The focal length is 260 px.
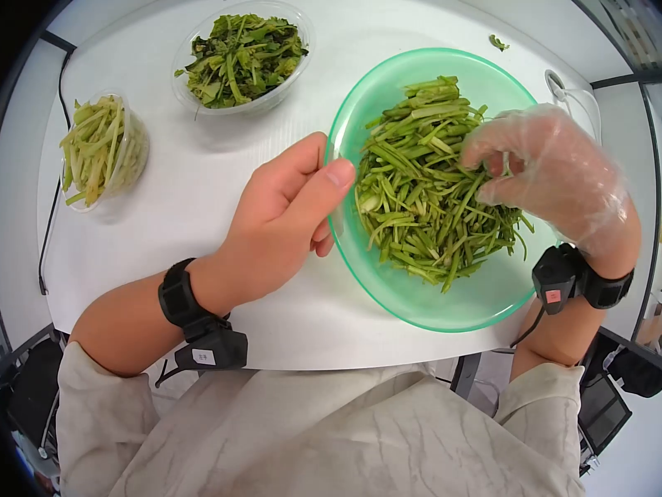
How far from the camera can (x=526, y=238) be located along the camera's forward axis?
20.4 cm

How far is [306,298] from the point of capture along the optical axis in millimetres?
245

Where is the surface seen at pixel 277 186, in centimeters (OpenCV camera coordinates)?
(-3.3, -3.8, 15.2)

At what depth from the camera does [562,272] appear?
0.126m

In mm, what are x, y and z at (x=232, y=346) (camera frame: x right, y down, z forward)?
(-78, 74, 177)

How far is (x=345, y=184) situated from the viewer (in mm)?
143

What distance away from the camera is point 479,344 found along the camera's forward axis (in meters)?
0.273

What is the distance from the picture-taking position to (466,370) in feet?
1.250

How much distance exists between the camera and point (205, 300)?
17.2 cm

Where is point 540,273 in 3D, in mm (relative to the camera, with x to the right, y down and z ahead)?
(150, 16, 137)

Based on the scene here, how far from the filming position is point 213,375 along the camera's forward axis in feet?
0.852

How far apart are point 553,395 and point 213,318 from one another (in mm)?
340

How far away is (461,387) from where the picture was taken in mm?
387
